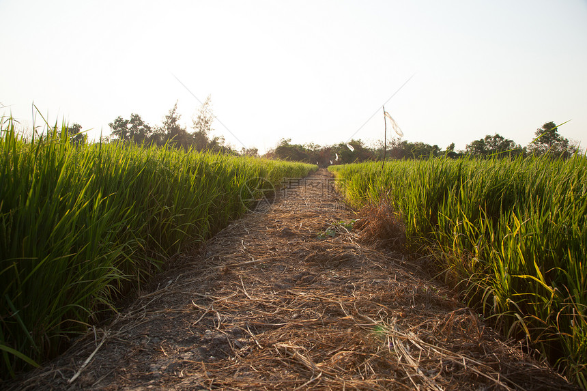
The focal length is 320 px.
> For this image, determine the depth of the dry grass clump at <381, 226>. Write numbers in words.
Two hundred ninety-nine centimetres.
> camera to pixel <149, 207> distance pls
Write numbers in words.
Two hundred forty centimetres.
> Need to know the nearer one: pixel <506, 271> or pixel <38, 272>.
Pixel <38, 272>.
